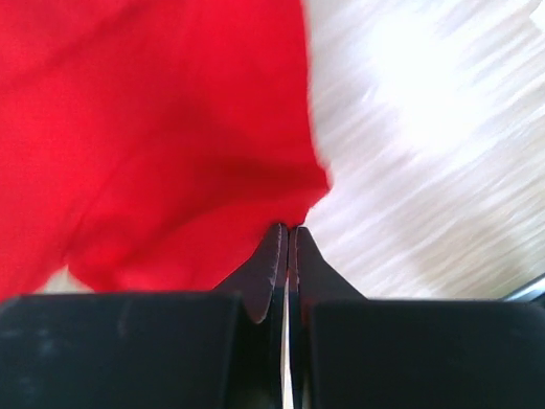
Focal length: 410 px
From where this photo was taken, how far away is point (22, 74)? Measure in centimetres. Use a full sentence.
Relative to the camera, point (22, 74) sits at a depth of 23.9 cm.
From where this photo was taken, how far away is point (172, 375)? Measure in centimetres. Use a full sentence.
Relative to the camera, point (172, 375) sits at a depth of 3.2 cm.
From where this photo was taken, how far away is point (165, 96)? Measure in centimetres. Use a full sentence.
Relative to the camera, point (165, 96) sits at a depth of 24.1 cm.
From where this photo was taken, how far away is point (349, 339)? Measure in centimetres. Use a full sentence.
Relative to the camera, point (349, 339) sits at a depth of 3.3 cm.
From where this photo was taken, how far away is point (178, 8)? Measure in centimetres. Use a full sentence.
Relative to the camera, point (178, 8) sits at a depth of 22.4 cm.
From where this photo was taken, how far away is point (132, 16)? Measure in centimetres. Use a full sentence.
Relative to the camera, point (132, 16) sits at a depth of 22.6 cm.
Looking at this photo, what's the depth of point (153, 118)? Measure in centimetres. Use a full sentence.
As far as I can tell, point (153, 118) is 24.6 cm from the camera.
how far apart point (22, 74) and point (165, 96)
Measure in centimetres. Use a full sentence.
The segment joining point (22, 74) and point (165, 96) has a length of 8.2 cm.
